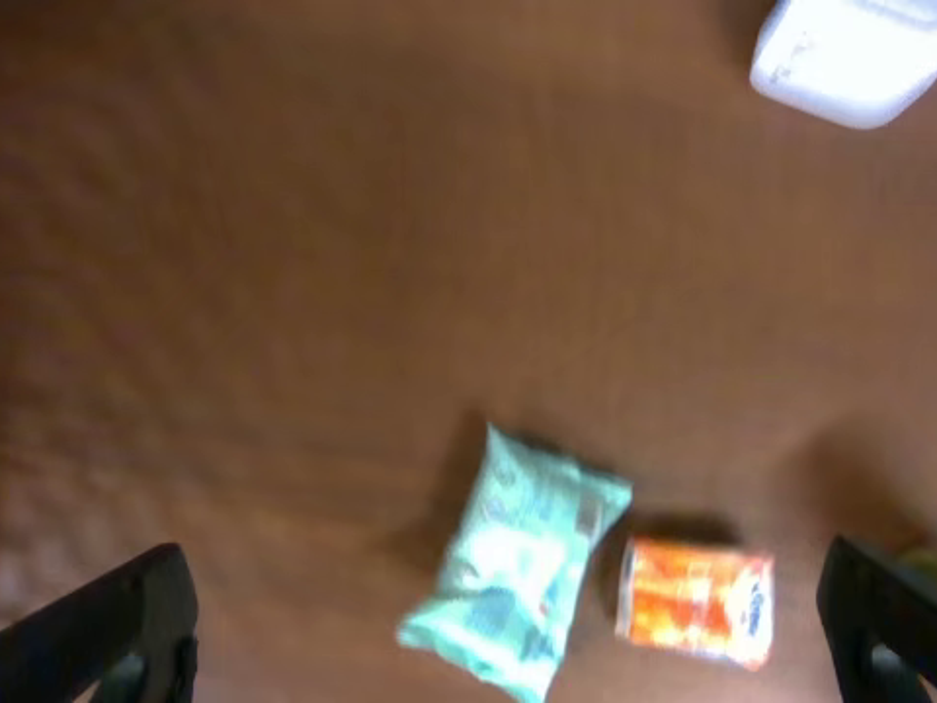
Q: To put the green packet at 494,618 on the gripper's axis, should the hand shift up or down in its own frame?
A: down
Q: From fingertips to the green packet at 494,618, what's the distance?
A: 25.1 centimetres
